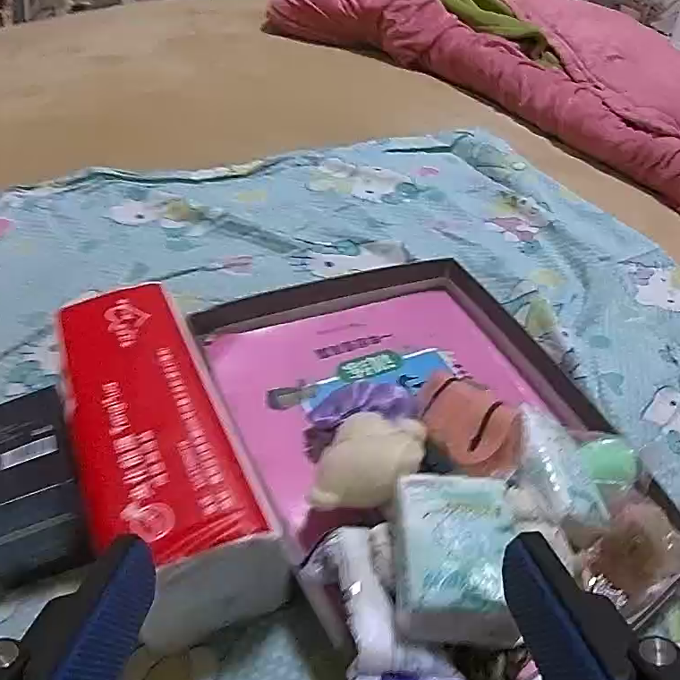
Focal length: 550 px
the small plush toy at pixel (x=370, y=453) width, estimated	2.0 inches.
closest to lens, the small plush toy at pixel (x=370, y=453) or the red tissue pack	The red tissue pack.
